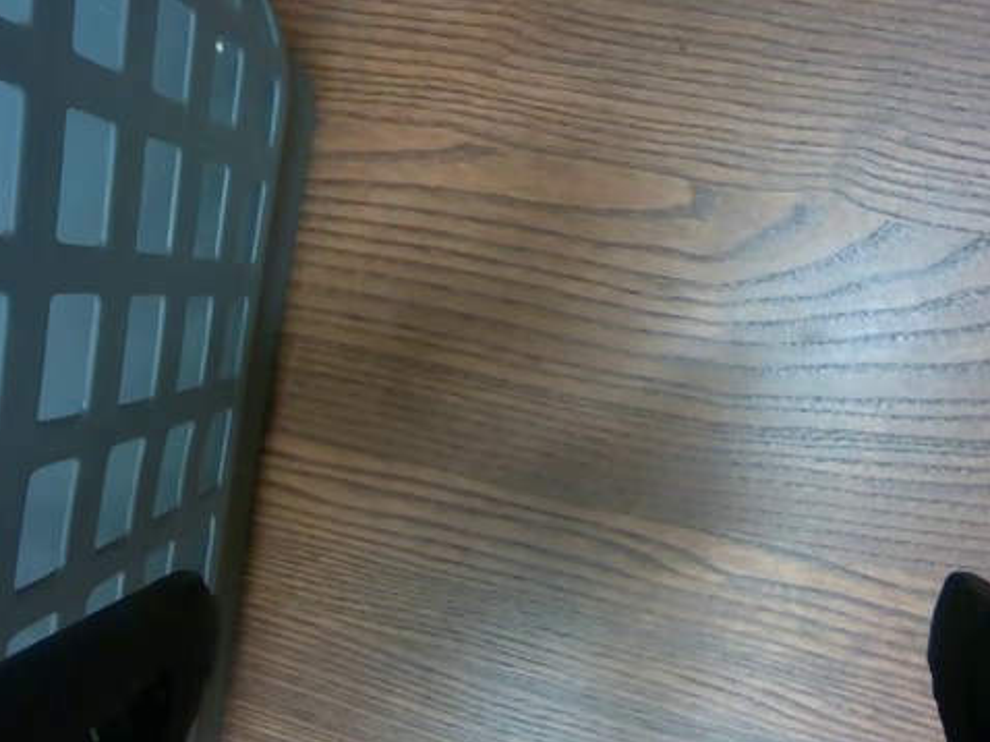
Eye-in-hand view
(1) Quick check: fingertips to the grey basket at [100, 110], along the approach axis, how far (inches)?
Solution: Something like 3.0 in.
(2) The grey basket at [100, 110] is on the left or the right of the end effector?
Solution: Left.
